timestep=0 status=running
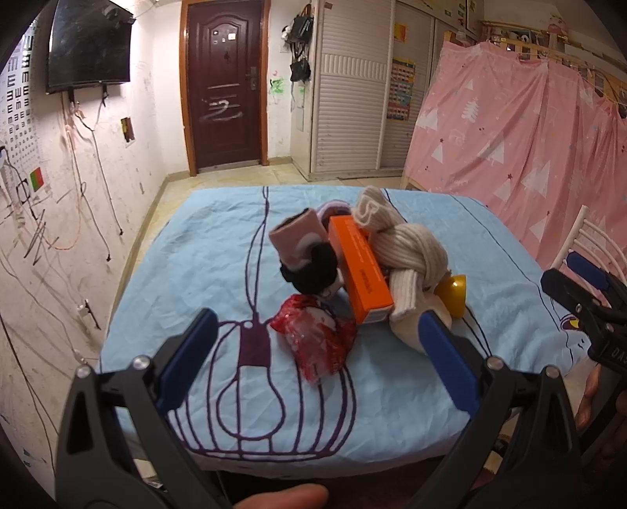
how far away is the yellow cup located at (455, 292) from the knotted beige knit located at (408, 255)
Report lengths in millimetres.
68mm
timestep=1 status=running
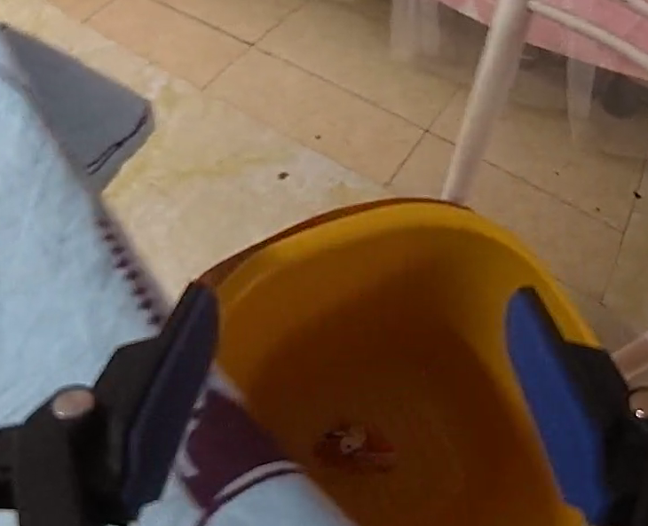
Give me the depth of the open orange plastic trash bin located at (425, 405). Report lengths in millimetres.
445mm
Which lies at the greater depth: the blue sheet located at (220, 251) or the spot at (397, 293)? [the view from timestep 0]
The blue sheet located at (220, 251)
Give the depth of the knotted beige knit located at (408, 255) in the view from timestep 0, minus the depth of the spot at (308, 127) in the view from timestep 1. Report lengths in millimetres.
-1012mm
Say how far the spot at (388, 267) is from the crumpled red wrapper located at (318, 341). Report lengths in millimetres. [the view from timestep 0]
81mm
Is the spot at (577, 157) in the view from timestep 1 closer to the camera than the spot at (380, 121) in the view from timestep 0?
Yes
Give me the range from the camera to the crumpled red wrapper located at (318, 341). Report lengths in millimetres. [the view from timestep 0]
160mm
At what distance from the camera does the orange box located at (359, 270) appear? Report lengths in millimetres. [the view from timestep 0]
172mm
